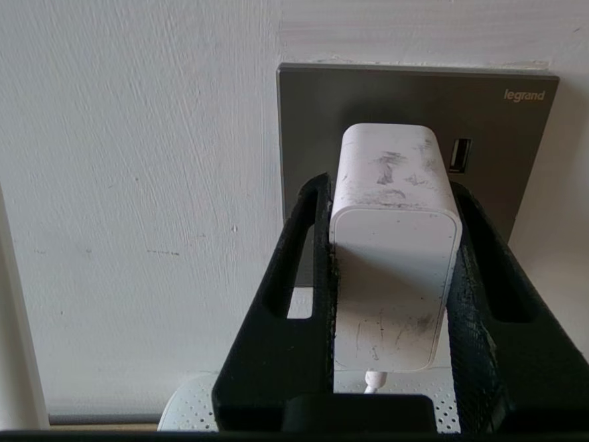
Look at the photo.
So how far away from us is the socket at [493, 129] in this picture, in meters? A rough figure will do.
0.14
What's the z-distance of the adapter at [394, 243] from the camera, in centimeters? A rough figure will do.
10
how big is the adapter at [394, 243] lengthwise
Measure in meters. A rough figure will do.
0.07
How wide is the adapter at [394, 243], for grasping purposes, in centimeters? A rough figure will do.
3
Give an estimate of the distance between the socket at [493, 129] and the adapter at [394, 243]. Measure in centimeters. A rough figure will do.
7
